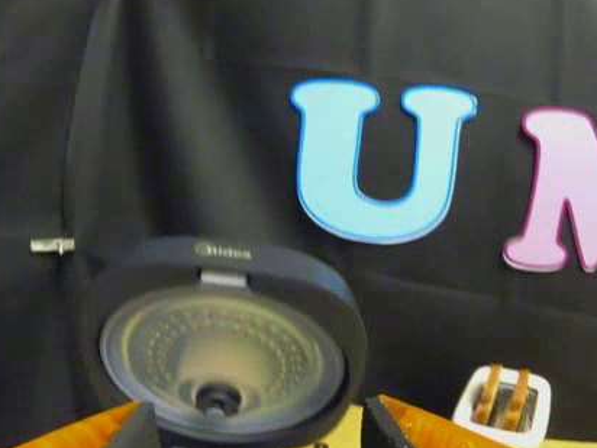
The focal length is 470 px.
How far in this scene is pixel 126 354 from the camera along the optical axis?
373 millimetres

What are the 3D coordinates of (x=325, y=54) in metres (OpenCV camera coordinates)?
(0.055, -0.364, 0.825)

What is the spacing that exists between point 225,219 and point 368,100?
37.4 cm

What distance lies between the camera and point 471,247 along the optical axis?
2.493 feet

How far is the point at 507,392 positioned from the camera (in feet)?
1.76

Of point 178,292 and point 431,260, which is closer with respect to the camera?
point 178,292

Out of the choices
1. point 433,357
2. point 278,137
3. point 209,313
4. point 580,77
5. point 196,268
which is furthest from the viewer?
point 278,137

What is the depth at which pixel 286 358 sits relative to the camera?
37.8cm

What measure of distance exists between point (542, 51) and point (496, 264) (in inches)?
16.77

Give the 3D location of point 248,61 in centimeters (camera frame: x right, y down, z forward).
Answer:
(-9.8, -37.0, 87.6)

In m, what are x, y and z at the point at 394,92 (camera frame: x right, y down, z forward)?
(0.176, -0.266, 0.790)

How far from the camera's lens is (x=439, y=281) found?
0.78m

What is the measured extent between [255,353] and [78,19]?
37.43 inches

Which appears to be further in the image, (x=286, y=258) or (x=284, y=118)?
(x=284, y=118)

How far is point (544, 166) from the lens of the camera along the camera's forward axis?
71.1cm

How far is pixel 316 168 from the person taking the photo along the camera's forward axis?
0.85 metres

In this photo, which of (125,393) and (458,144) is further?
(458,144)

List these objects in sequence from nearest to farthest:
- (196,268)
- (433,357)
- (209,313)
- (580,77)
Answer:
(196,268) → (209,313) → (580,77) → (433,357)

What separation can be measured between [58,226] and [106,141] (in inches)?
9.78

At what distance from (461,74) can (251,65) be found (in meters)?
0.41

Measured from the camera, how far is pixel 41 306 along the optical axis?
3.015ft

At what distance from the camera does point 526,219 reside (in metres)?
0.73

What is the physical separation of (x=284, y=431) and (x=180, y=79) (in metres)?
0.80
